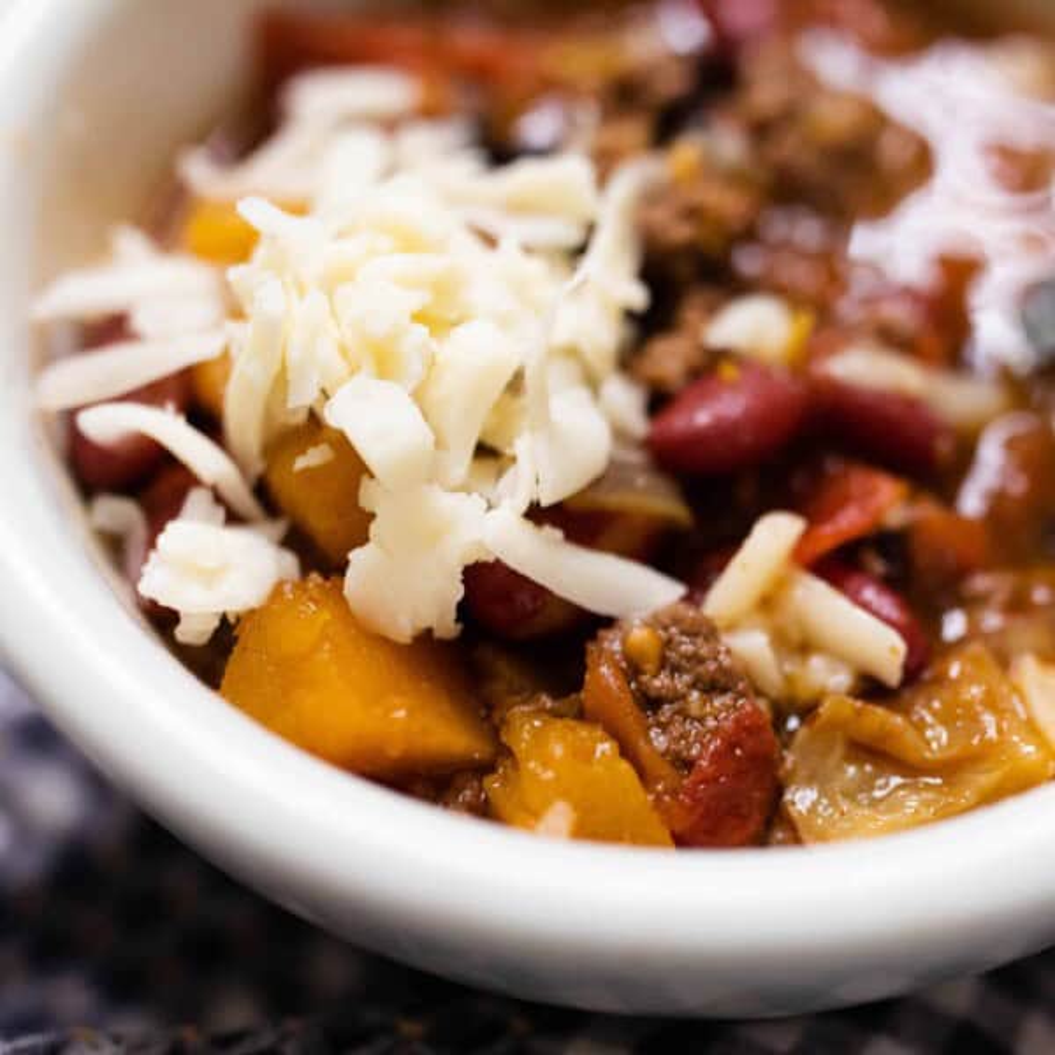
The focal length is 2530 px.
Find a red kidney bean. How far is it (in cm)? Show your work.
Position in the image: (535, 600)
Edge pixels: (475, 621), (653, 517)
Apparent span = √((653 − 475)² + (621 − 517)²) = 206 px
Physical span ≈ 1.7 cm
Depth = focal length × physical span / apparent span = 2530 × 1.7 / 206 = 20.9 cm
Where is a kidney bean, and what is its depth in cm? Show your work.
Position in the image: (728, 421)
Edge pixels: (651, 449), (806, 391)
Apparent span = √((806 − 651)² + (449 − 391)²) = 165 px
Physical span ≈ 1.5 cm
Depth = focal length × physical span / apparent span = 2530 × 1.5 / 165 = 23.0 cm
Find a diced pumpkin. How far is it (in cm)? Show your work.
Position in the image: (354, 688)
Edge pixels: (238, 632), (491, 755)
Apparent span = √((491 − 238)² + (755 − 632)²) = 281 px
Physical span ≈ 2.2 cm
Depth = focal length × physical span / apparent span = 2530 × 2.2 / 281 = 19.8 cm
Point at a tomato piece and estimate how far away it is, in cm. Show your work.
Position in the image: (728, 785)
Edge pixels: (698, 846), (763, 713)
Apparent span = √((763 − 698)² + (846 − 713)²) = 148 px
Physical span ≈ 1.2 cm
Depth = focal length × physical span / apparent span = 2530 × 1.2 / 148 = 20.5 cm
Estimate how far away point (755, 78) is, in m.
0.275
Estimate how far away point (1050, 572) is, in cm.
23.9
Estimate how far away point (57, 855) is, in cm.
24.3
